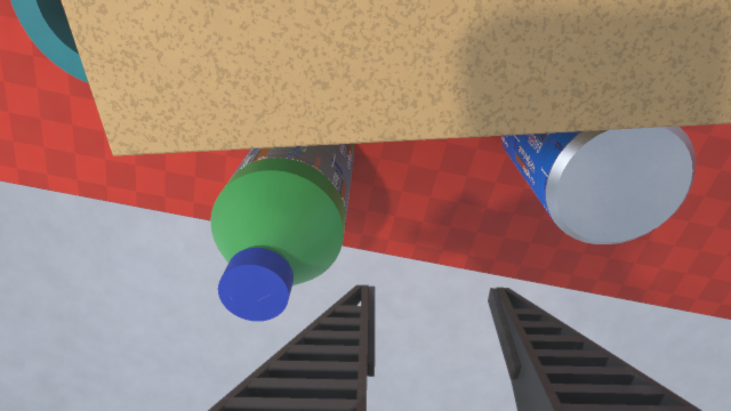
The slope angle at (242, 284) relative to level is 0 degrees.
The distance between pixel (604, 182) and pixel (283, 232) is 16.1 cm.
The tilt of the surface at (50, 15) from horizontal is 90 degrees.
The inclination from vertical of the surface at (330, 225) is 32 degrees.
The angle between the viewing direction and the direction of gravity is 27 degrees.
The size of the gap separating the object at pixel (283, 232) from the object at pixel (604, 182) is 10.6 cm.
